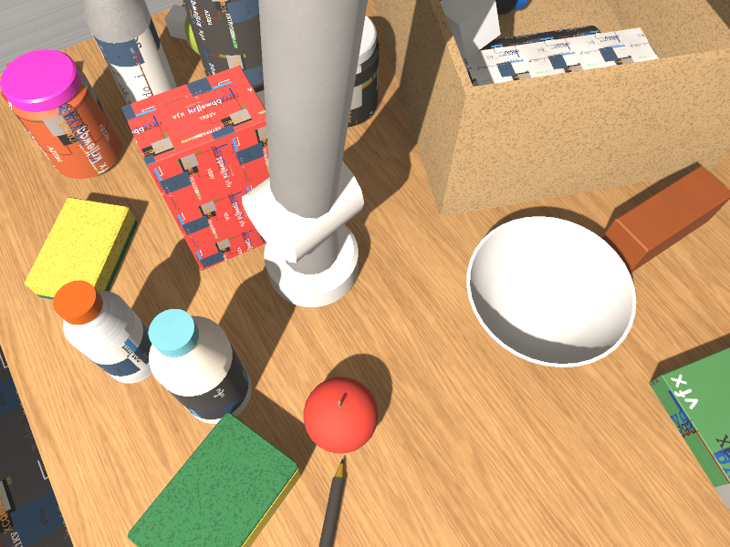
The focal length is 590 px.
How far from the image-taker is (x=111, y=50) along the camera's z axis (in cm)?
57.7

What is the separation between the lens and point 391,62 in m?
0.70

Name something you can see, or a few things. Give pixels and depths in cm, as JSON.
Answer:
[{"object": "sponge", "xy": [82, 247], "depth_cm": 54.9}, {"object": "block", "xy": [666, 217], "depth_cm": 54.2}, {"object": "bowl", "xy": [551, 292], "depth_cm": 55.6}]

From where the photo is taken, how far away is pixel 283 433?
0.50 metres

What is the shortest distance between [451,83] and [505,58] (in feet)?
0.48

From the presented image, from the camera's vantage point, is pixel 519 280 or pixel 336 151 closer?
pixel 336 151

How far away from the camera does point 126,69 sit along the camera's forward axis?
598 mm

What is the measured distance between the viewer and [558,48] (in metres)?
0.60

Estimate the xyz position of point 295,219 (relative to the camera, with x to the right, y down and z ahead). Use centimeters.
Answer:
(-5.2, -4.0, 43.6)

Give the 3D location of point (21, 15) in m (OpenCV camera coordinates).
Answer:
(-0.485, -0.364, 0.828)

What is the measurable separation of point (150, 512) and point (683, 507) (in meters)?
0.42

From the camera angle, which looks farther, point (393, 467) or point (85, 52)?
point (85, 52)

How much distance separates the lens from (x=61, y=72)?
21.03 inches

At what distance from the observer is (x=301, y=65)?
0.28 m

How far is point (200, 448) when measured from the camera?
455mm

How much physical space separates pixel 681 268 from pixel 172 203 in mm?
478

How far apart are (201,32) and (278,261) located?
9.27 inches
